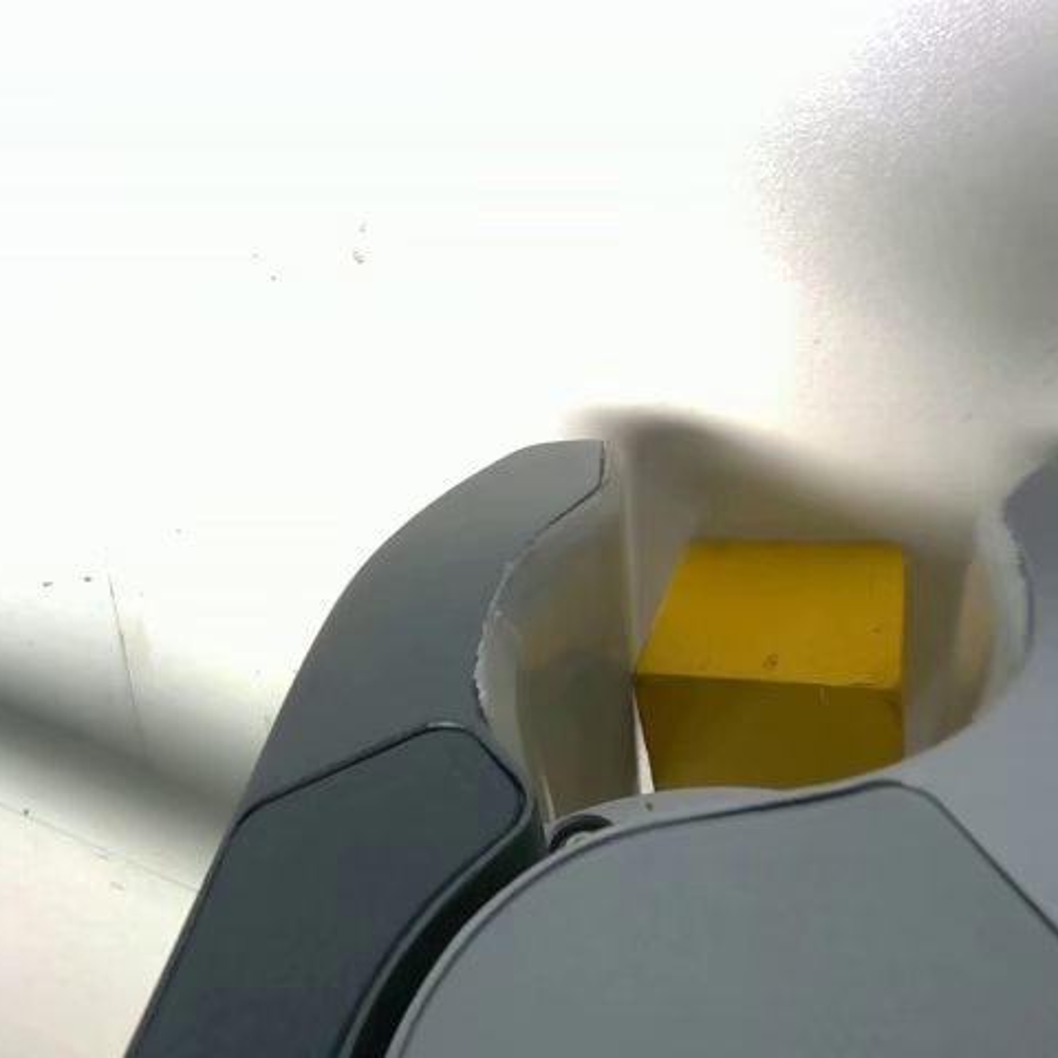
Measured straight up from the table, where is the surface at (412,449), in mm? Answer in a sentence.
It's 0 millimeters up.
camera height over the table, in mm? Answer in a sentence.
It's 140 millimeters up.
